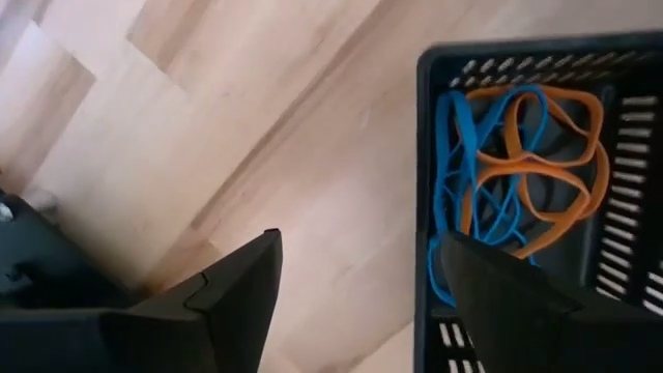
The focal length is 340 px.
Question: What's the approach-axis offset to the black bin near (608, 63) from the fingertips? Round it.
Answer: I'd say 0.04 m.

Question: what sideways move puts the gripper in line with the black bin near (608, 63)? Round it.
Answer: Best guess: 0.10 m to the right.

